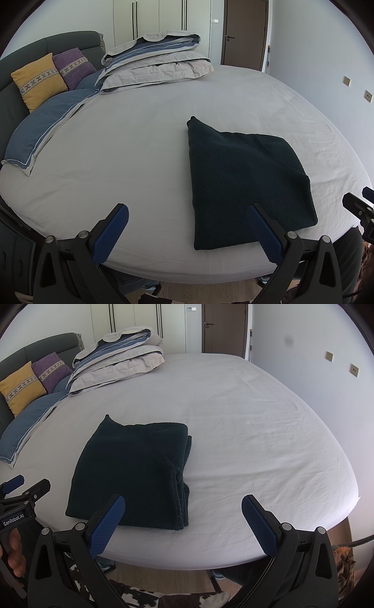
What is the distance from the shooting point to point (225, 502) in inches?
9.51

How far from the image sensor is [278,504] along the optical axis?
22.9 centimetres

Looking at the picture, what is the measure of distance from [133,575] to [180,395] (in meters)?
0.91

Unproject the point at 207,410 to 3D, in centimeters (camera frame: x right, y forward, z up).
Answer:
(7.6, 44.7, 14.6)

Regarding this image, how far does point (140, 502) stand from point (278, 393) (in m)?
0.74

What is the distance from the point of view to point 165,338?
1739 millimetres

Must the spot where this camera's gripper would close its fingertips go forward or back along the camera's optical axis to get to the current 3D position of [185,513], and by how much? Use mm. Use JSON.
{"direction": "forward", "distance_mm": 96}

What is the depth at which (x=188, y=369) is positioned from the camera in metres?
0.79

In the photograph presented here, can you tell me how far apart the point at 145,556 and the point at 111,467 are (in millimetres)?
203

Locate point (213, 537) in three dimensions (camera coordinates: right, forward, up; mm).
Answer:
(49, 201, -129)

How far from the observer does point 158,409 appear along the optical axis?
46.5cm

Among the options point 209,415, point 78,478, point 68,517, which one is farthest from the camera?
point 209,415

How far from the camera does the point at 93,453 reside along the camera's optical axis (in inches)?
12.87

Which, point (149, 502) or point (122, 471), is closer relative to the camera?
point (149, 502)

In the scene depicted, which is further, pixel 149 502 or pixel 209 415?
pixel 209 415

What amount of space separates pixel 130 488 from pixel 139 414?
280 millimetres

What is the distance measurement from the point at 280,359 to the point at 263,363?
52.2 cm

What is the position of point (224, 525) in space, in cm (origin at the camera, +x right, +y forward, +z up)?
(6.7, 21.4, -11.5)

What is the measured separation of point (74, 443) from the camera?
374 millimetres

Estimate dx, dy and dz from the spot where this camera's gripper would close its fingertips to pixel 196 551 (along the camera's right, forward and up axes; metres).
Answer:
(0.019, 0.058, -0.110)

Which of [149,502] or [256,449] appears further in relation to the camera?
[256,449]

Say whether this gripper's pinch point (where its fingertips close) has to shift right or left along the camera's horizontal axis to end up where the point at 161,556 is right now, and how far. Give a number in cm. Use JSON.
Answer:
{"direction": "left", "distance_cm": 3.5}

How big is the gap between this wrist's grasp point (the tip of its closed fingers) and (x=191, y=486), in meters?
0.14

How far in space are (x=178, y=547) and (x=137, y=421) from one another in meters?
0.37

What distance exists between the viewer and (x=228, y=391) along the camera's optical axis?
0.55 metres

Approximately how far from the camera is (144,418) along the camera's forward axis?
433 millimetres

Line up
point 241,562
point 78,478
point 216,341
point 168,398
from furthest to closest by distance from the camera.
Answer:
1. point 216,341
2. point 168,398
3. point 78,478
4. point 241,562
